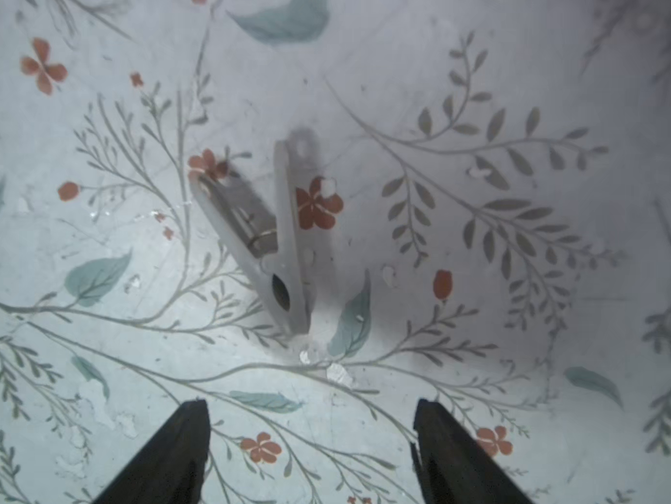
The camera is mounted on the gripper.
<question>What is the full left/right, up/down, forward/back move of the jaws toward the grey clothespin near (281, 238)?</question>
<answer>1.0 cm left, 4.0 cm up, 3.2 cm forward</answer>
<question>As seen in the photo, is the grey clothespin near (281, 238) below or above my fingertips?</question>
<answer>above</answer>
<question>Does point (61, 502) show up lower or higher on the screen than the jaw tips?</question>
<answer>lower</answer>
